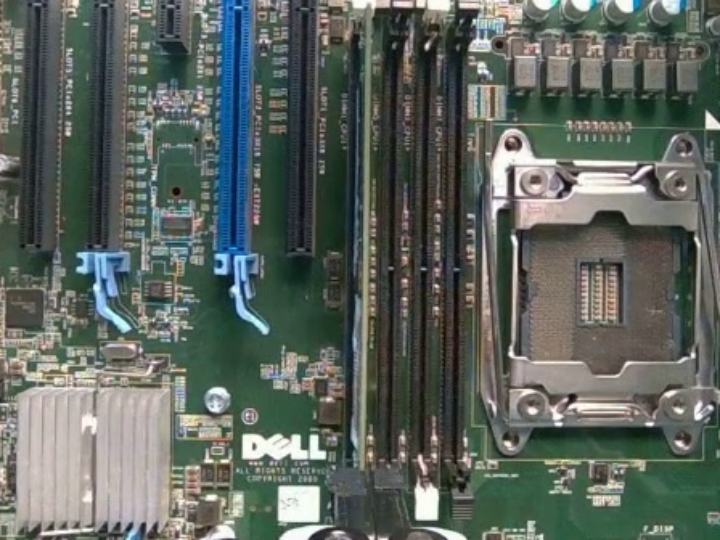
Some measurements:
The distance from the camera to the ram @ (357, 254) comes out to 7.9 inches.
The vector from pixel (685, 10) to the ram @ (357, 254) has a length of 5.4 inches.
Along the camera's viewing axis, the heatsink @ (94, 457) is 7.7 inches out.
A string stretched from the heatsink @ (94, 457) to pixel (375, 354) would measure 3.7 inches.
Measured point to point, pixel (696, 328) and pixel (214, 28) are 7.2 inches apart.
